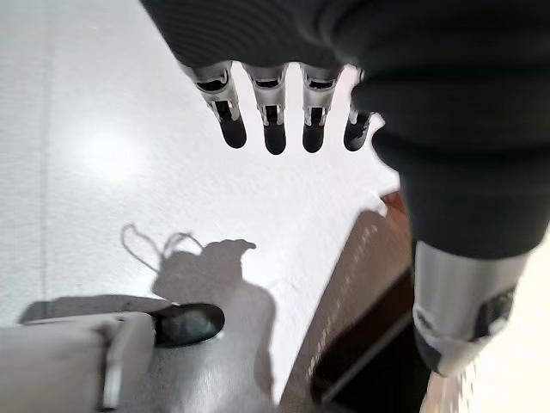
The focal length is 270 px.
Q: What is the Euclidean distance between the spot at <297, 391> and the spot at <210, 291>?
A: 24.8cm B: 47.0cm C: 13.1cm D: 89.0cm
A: A
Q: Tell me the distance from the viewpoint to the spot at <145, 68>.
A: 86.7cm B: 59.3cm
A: B
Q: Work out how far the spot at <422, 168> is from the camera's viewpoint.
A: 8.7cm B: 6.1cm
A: B
